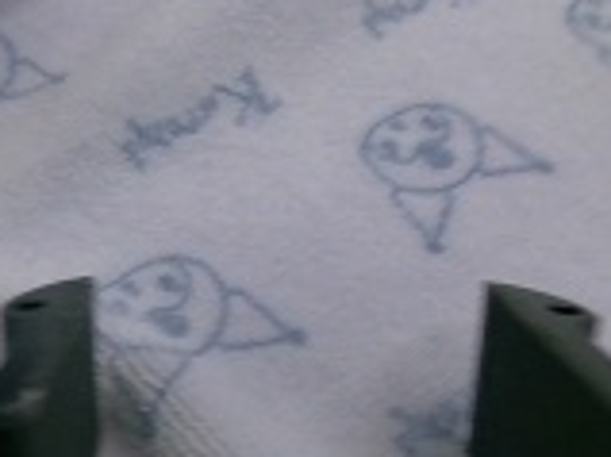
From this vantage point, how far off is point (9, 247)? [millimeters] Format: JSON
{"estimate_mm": 103}
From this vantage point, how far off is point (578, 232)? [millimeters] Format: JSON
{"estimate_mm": 128}
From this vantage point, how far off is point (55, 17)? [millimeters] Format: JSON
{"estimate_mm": 144}
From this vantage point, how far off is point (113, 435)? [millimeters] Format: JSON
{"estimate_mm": 90}
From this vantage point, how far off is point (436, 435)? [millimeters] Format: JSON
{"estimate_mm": 97}
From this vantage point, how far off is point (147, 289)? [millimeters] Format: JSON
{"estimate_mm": 103}
